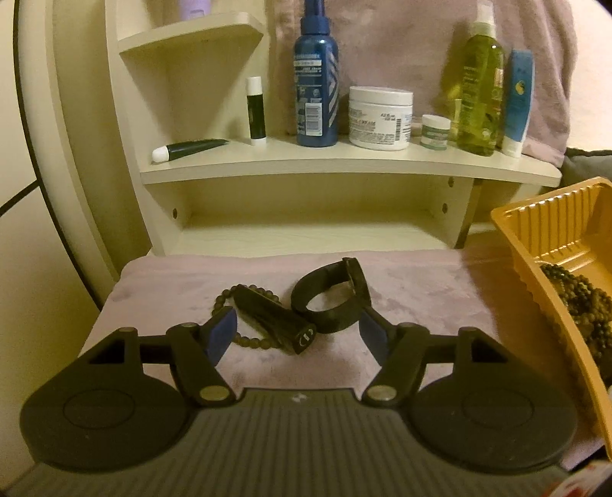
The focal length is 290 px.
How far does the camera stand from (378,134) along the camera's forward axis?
0.234 meters

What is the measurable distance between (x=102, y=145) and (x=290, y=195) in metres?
0.271

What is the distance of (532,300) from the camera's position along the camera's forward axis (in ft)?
0.652

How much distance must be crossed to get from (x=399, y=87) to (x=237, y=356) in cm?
29.2

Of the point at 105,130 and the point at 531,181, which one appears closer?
the point at 531,181

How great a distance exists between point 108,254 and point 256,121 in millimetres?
314

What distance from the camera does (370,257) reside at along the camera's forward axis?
26.5 centimetres

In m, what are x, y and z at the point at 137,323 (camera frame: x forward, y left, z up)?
(0.203, 0.134, -0.066)

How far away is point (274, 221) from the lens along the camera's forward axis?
339mm

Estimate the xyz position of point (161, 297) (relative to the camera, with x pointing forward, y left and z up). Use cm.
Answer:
(22.8, 12.0, -4.7)

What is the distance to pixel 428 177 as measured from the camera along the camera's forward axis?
325 mm

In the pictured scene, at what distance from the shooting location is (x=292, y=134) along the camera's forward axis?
28.8cm

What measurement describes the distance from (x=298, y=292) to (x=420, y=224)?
19.2 centimetres

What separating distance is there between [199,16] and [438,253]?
0.321m

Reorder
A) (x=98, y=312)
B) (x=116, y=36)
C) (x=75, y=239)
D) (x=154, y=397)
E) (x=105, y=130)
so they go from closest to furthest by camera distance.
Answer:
(x=154, y=397) < (x=116, y=36) < (x=105, y=130) < (x=75, y=239) < (x=98, y=312)

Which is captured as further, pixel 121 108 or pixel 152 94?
pixel 152 94

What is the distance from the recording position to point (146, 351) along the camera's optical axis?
7.8 centimetres

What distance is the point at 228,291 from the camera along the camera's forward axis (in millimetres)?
230

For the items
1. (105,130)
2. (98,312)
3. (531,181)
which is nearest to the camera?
(531,181)

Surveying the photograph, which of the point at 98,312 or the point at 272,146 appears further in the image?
the point at 98,312

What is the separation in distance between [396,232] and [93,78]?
430 millimetres

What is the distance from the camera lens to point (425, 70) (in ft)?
0.787

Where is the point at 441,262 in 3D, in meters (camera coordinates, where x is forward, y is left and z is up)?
(0.253, -0.140, -0.017)
